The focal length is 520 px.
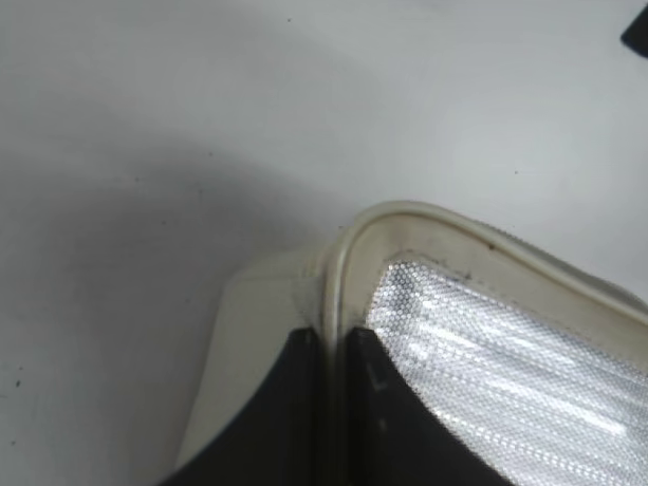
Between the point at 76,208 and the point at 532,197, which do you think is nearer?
the point at 76,208

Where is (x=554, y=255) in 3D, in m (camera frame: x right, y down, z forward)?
(0.140, 0.007, 0.319)

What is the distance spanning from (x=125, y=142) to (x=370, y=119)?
0.13 metres

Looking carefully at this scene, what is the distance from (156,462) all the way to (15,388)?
7.0cm

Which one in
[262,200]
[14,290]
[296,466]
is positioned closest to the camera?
[296,466]

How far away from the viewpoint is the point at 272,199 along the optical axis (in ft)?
0.90

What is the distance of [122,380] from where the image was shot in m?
0.24

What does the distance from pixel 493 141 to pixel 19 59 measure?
0.26m

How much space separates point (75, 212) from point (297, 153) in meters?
0.12

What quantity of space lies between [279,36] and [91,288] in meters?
0.17

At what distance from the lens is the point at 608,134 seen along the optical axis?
34.6 centimetres

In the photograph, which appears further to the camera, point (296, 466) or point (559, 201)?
point (559, 201)

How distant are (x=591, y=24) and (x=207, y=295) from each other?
12.39 inches

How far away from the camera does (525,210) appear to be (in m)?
0.32

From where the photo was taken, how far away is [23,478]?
0.741 ft

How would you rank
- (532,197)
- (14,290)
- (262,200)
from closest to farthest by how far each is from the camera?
(14,290) < (262,200) < (532,197)

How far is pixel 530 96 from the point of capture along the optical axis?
0.33 metres

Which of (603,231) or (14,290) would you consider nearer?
(14,290)

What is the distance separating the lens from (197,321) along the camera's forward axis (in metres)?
0.26

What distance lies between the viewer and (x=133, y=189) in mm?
256

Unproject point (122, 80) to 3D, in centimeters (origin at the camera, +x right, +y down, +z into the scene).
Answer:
(-10.2, -8.2, 26.2)

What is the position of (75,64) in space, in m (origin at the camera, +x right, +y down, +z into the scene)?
(-0.123, -0.089, 0.257)

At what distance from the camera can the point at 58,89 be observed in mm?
253
